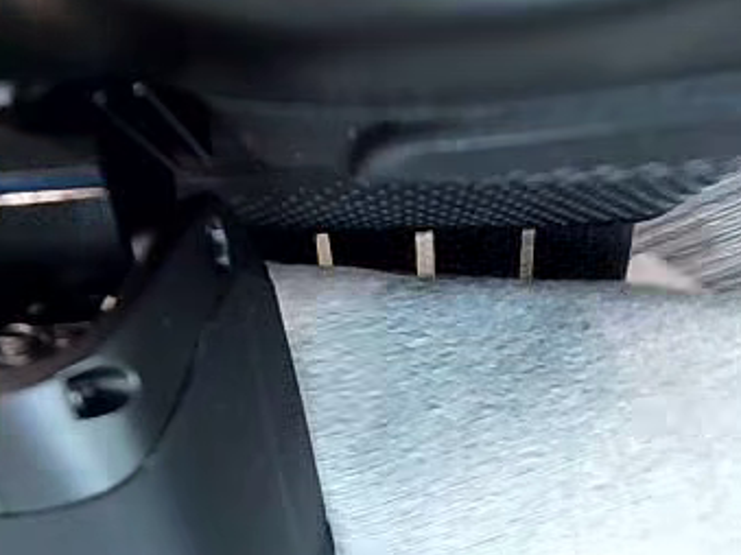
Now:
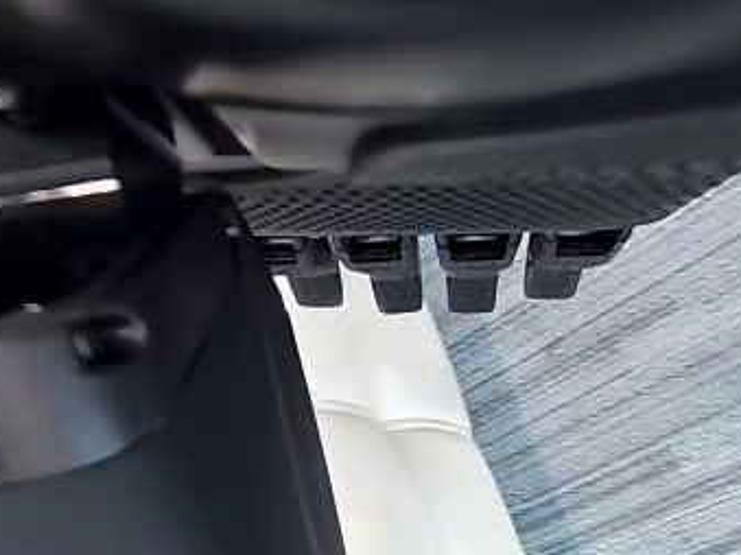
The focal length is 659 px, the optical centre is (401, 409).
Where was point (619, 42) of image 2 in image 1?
on the gripper
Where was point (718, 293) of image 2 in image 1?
out of view
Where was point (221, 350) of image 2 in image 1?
on the gripper
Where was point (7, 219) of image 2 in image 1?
on the gripper
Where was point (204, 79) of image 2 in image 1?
on the gripper
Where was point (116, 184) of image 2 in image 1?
on the gripper
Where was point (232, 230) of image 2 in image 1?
on the gripper
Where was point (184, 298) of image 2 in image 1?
on the gripper
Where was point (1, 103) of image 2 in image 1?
on the gripper
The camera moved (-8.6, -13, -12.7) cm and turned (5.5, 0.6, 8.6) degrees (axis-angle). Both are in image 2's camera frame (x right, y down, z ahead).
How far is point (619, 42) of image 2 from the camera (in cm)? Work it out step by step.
Same point in image 1: it moves with the camera, so can't triangulate
Depth by eye ~ 4.5 cm
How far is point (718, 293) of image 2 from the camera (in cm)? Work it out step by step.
Same point in image 1: out of view, so can't triangulate
Depth by eye ~ 60.8 cm
